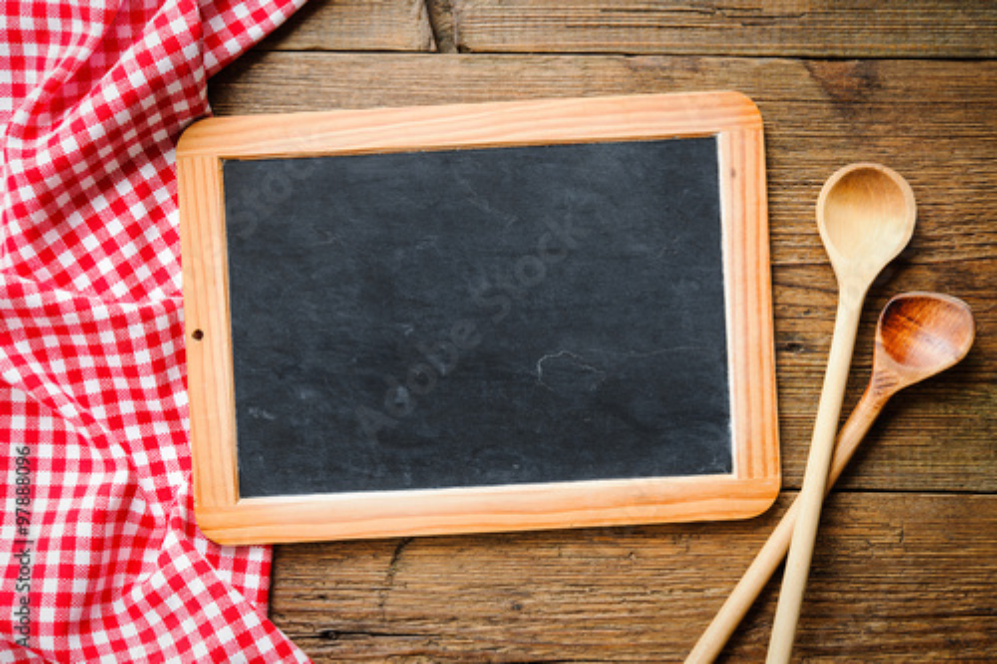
The blackboard seen at column 479, row 324: how wide? I need it in cm. A rough figure will do. Say it as you would aloud. Answer: Thirty-two centimetres.
The wooden frame of blackboard seen at column 477, row 499: how wide? I need it in cm. A rough figure will do. Say it as you would aloud. Answer: Thirty-two centimetres.
The spoon handle seen at column 814, row 477: how wide? I need it in cm. A rough figure will do. Say it as you would aloud. Answer: One centimetre.
What's the depth of the blackboard seen at column 479, row 324 in this frame? I need it in cm. A rough figure will do. Say it as you would aloud. Answer: Fifty-one centimetres.
